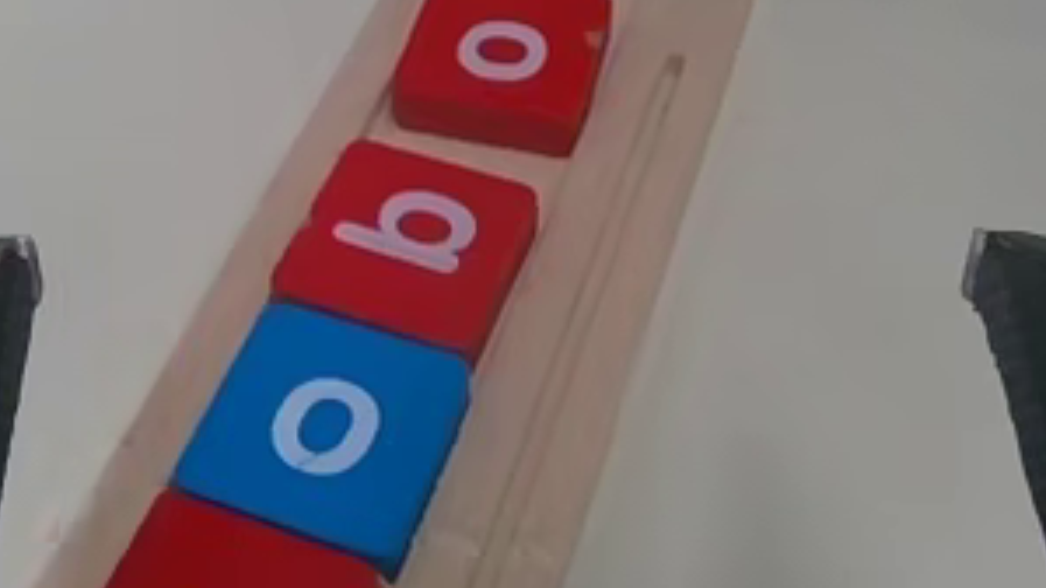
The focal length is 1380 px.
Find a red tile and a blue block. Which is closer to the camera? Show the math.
Red tile: at (509, 47), depth ≈ 22.1 cm
Blue block: at (330, 428), depth ≈ 17.7 cm
Comparison: 17.7 < 22.1
Closer: blue block
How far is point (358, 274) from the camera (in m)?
0.19
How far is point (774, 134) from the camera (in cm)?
21.7
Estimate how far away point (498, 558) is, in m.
0.17
